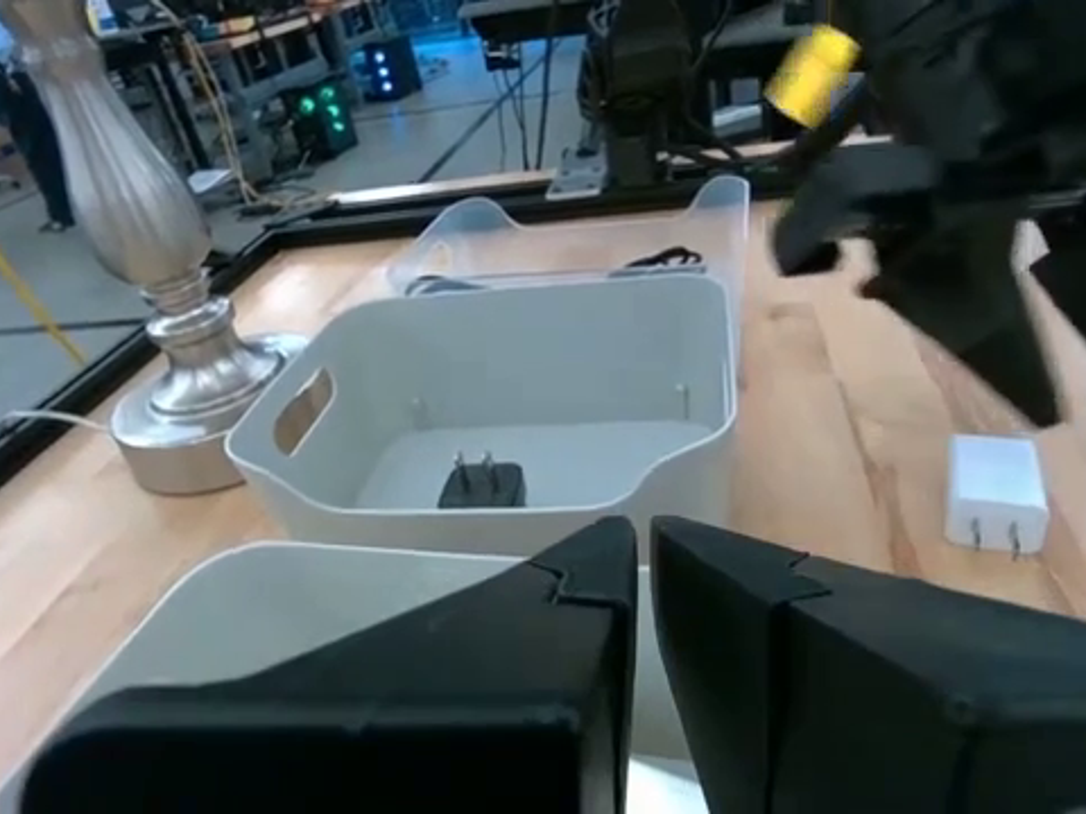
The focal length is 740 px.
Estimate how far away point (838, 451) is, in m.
0.354
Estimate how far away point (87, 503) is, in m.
0.422
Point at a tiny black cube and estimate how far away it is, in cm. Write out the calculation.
Location: (485, 480)
Opposite edges: (444, 479), (523, 479)
Size in the image = 523 - 444 = 79 px
Physical size ≈ 3.8 cm
Depth = focal length · physical size / size in the image = 740 · 3.8 / 79 = 35.6 cm
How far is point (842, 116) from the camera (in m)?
0.620
